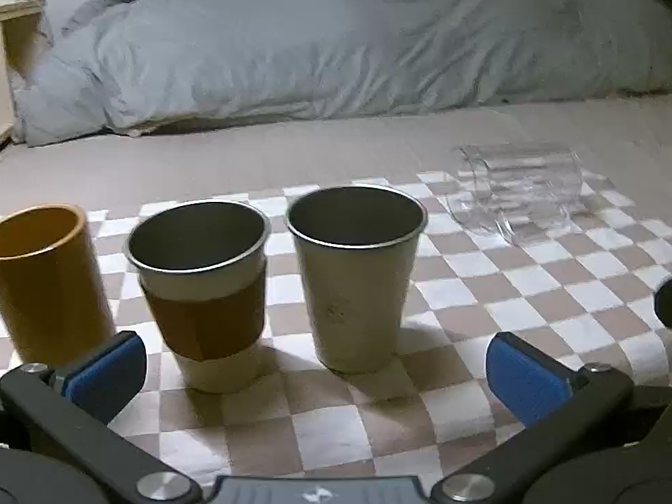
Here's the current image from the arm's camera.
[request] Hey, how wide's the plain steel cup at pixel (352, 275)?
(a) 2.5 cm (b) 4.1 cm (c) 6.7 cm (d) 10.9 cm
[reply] c
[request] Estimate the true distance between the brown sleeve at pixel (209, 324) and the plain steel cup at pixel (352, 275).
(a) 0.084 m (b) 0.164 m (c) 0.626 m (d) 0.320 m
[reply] a
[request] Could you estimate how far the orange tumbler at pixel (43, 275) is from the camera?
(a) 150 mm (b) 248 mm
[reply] b
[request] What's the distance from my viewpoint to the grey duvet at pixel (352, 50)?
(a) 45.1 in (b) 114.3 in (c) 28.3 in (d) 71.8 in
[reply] a
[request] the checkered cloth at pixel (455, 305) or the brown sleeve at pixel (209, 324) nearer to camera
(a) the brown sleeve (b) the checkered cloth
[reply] a
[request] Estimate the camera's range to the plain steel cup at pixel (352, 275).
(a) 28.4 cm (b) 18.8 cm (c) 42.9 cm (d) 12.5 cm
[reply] a
